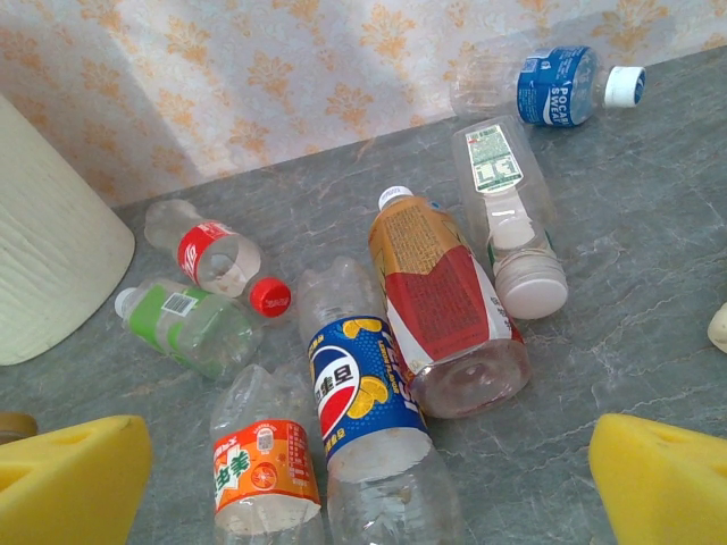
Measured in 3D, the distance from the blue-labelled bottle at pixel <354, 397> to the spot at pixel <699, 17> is forty-five centimetres.
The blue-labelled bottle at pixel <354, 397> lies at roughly twenty-three centimetres from the camera.
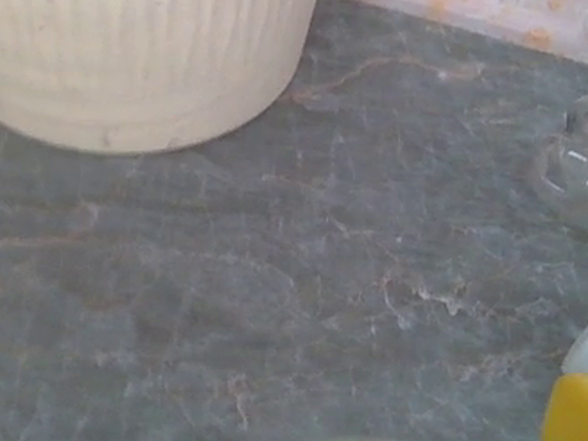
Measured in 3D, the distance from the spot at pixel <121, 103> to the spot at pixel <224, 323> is twelve centimetres.
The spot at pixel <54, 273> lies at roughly thirty-one centimetres from the camera.
